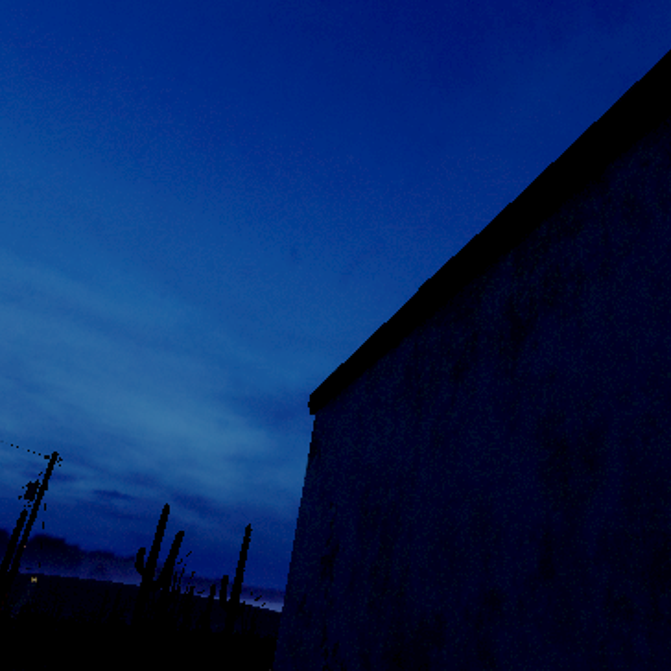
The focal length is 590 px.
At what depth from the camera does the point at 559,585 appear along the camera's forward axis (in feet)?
8.26

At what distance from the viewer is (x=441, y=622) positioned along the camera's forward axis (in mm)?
3361

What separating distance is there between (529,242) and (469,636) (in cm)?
231

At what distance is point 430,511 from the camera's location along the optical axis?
3858 millimetres

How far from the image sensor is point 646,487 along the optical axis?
7.21ft

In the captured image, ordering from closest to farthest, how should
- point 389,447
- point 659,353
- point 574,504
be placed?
point 659,353
point 574,504
point 389,447

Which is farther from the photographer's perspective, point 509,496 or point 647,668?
point 509,496

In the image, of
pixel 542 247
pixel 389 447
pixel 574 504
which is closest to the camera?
pixel 574 504

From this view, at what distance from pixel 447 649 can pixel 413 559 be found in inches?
28.4

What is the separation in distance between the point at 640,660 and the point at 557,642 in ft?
1.54

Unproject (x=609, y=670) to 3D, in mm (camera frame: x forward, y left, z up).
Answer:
(2136, -1063, -1291)

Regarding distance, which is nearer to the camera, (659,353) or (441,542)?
(659,353)

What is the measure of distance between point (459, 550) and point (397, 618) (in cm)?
87

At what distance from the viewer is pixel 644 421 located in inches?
90.5

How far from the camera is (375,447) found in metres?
5.15

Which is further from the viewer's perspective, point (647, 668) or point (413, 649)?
point (413, 649)

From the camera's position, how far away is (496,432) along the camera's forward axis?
3.35m

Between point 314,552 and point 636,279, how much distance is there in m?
4.43

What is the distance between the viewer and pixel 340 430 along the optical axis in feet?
20.5

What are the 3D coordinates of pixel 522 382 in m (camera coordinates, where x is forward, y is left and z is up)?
(3.23, -1.08, -0.27)

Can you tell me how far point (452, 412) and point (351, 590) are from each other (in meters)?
1.87

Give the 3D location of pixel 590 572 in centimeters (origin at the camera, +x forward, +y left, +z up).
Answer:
(236, -109, -100)

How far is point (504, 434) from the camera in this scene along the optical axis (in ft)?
10.7
